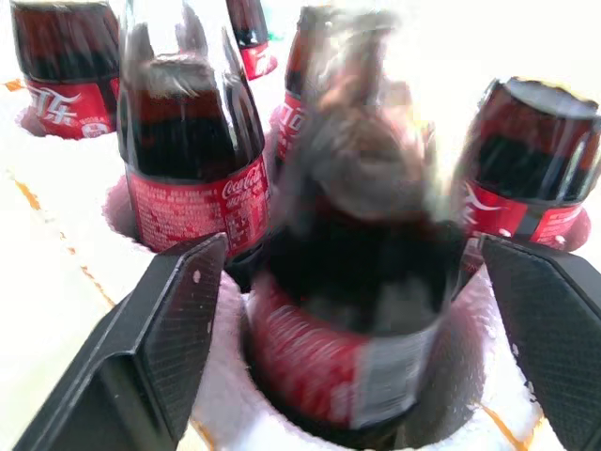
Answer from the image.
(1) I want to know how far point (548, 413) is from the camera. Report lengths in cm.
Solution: 7.1 cm
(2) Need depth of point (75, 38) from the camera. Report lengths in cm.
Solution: 14.3 cm
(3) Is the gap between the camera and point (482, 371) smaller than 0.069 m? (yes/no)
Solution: No
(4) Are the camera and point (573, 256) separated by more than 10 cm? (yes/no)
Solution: No
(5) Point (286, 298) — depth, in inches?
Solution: 3.2 in
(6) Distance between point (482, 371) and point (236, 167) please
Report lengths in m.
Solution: 0.090 m
